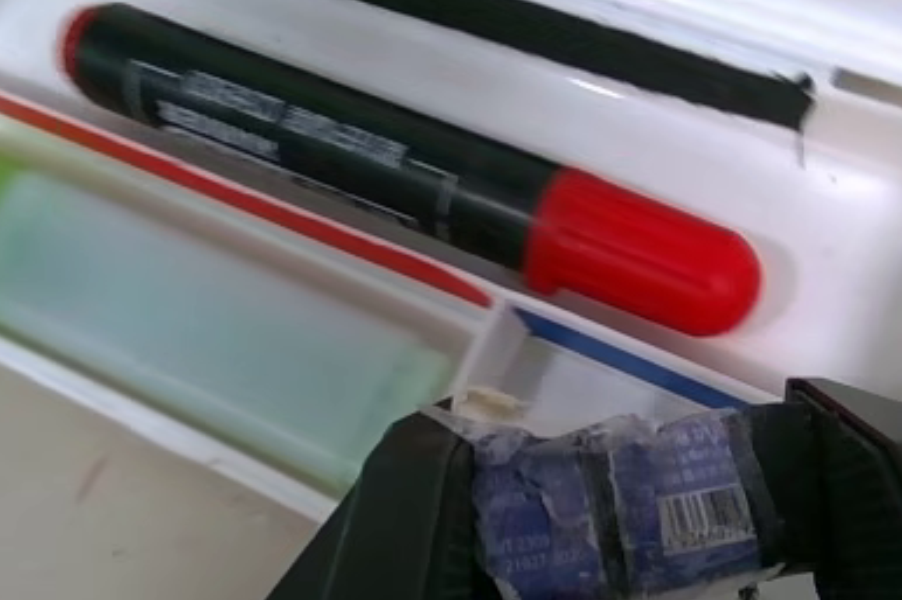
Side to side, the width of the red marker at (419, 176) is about 1.7cm.
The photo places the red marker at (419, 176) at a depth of 14.7cm.
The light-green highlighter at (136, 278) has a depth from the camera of 15.1cm.
